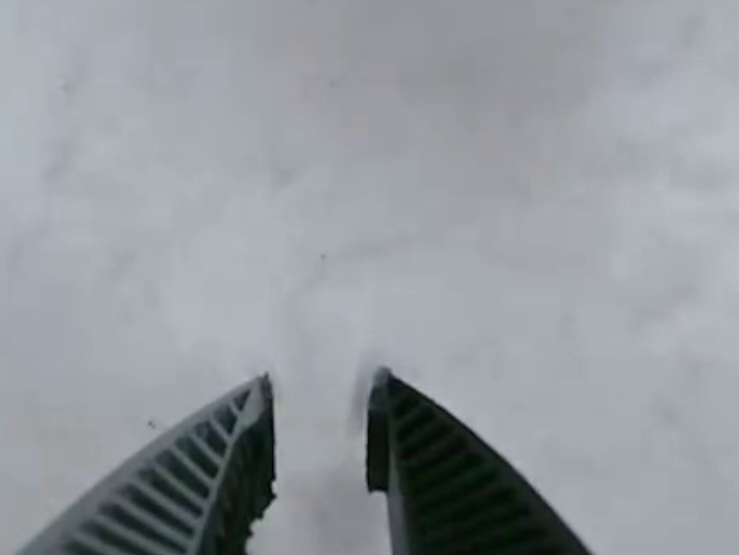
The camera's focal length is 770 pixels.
depth check: point (466, 494) vs point (517, 197), which is farther
point (517, 197)
Tell me the distance from the camera to point (603, 304). Roughly is fine.
0.14 meters
depth from camera for point (474, 163)
Roughly is fine.
0.15 meters
Distance, point (517, 197) to point (466, 494)? Roughly is fine.
0.06 meters
What depth would a depth sensor at the camera report for point (356, 192)? Roughly is fine.
0.15 meters
How far is point (94, 242) from me, looking through this camera? Roughly is fine.
0.16 meters
